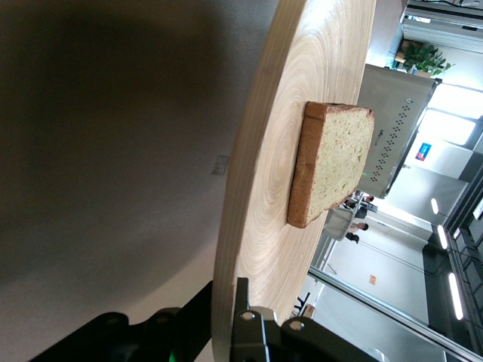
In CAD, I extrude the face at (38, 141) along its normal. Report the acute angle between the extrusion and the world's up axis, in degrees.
About 0°.

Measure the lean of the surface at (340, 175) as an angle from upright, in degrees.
About 78°.

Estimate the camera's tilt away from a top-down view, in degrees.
About 68°.

